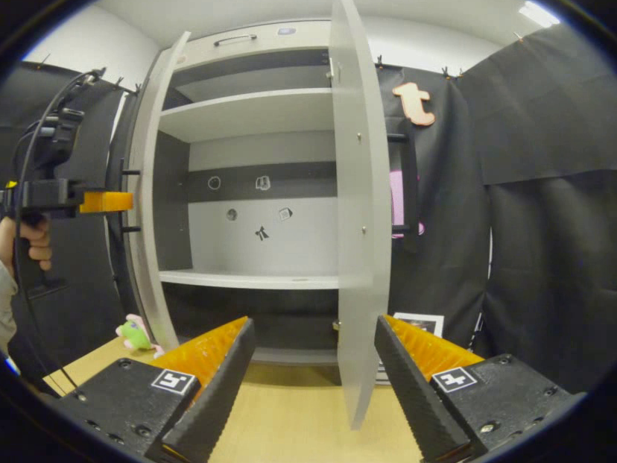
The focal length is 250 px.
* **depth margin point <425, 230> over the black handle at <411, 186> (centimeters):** 72.0
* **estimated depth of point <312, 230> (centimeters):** 70.4
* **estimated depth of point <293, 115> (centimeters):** 54.3
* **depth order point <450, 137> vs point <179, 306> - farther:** point <450, 137>
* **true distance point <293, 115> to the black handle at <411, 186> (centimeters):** 44.8
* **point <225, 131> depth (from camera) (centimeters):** 61.8
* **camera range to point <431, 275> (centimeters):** 96.6
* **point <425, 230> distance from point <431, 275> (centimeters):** 23.7
